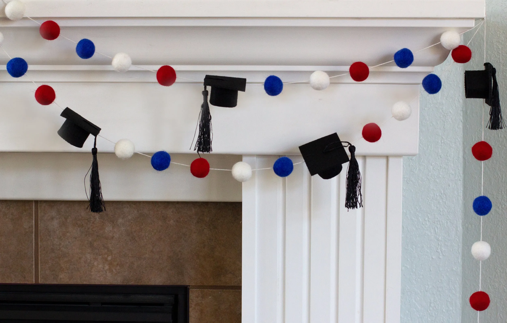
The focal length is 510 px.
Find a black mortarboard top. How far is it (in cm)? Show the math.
Position in the image: (324, 156)
Opposite edges: (302, 157), (347, 155)
Apparent span = sqrt((347 - 302)^2 + (157 - 155)^2) = 45 px
Actual span: about 5.1 cm
Depth = focal length * actual span / apparent span = 510 * 5.1 / 45 = 57.8 cm
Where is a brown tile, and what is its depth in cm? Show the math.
Position in the image: (141, 244)
Opposite edges: (40, 242), (240, 244)
Apparent span = sqrt((240 - 40)^2 + (244 - 242)^2) = 200 px
Actual span: about 30.7 cm
Depth = focal length * actual span / apparent span = 510 * 30.7 / 200 = 78.3 cm
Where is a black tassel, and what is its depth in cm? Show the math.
Position in the image: (95, 185)
Opposite edges: (95, 137), (97, 212)
Apparent span = sqrt((97 - 95)^2 + (212 - 137)^2) = 75 px
Actual span: about 9.0 cm
Depth = focal length * actual span / apparent span = 510 * 9.0 / 75 = 61.2 cm
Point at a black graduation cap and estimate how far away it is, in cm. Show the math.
Position in the image: (78, 139)
Opposite edges: (71, 109), (102, 211)
Apparent span = sqrt((102 - 71)^2 + (211 - 109)^2) = 107 px
Actual span: about 12.4 cm
Depth = focal length * actual span / apparent span = 510 * 12.4 / 107 = 59.1 cm
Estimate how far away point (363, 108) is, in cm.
61.1
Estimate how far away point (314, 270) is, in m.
0.639
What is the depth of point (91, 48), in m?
0.570
